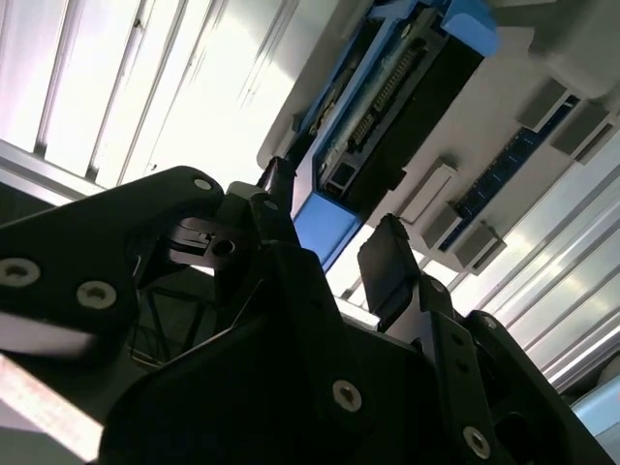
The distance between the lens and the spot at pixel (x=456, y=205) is 30.4 cm.
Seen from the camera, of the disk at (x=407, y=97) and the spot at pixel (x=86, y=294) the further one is the disk at (x=407, y=97).
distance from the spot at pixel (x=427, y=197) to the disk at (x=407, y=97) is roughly 18.2 cm
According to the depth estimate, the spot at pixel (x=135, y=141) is 29.1 cm from the camera.
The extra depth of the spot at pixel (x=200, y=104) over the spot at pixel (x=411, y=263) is 14.8 cm.
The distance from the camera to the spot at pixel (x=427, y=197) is 29.5 cm.
